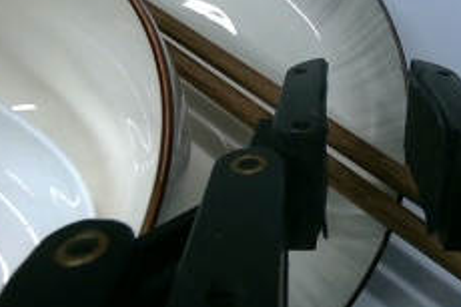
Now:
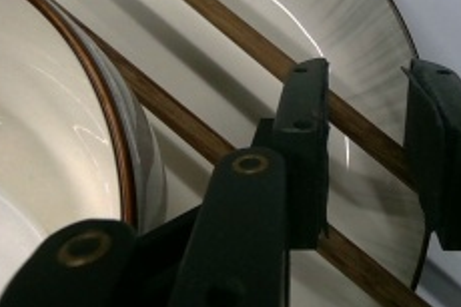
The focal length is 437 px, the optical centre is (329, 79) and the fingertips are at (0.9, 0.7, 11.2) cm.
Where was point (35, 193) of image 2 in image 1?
[83, 167]
